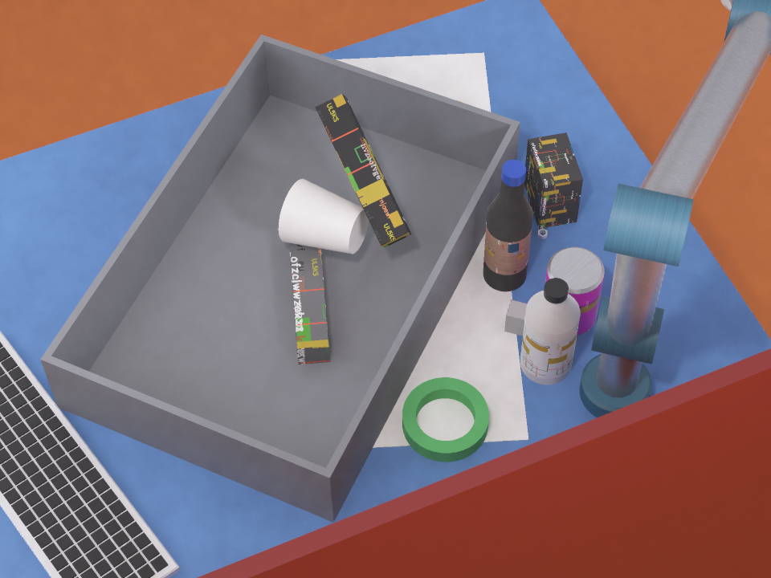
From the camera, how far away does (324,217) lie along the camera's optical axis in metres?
2.086

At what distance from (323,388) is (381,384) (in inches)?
5.70

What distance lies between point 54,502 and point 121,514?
3.43 inches

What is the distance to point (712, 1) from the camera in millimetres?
3333

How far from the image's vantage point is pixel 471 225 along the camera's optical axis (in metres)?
2.118

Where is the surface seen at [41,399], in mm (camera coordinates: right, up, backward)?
(-447, -143, -2057)

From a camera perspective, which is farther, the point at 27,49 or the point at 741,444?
the point at 27,49

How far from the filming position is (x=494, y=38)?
242.5 centimetres

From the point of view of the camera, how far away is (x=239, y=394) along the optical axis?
2074 millimetres

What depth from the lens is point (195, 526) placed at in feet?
6.468

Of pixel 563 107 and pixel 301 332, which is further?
pixel 563 107

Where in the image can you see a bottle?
(549, 334)

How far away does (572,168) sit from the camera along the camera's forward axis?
7.075 feet

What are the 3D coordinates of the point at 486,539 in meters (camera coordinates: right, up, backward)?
(0.105, -0.262, -1.654)

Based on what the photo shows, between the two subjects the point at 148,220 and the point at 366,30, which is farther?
the point at 366,30

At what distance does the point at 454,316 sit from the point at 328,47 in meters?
1.270

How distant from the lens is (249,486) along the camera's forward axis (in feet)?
6.554

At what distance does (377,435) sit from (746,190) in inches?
50.97
